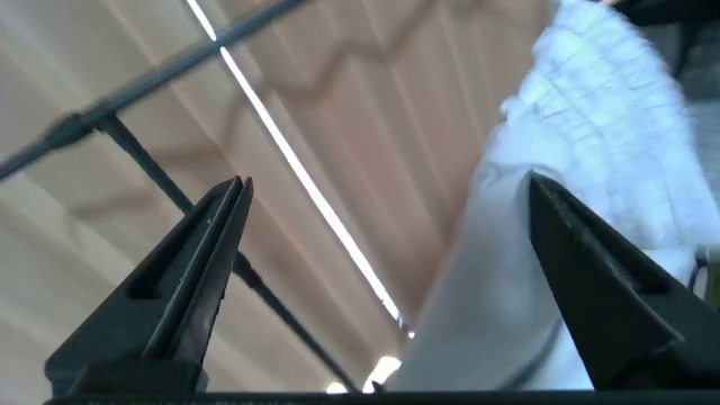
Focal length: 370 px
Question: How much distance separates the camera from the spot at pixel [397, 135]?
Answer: 78.5 cm

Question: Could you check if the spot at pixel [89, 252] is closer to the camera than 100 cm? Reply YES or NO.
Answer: YES

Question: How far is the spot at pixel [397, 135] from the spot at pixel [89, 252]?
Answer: 64.2 cm

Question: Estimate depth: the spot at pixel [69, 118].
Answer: 43.8 cm

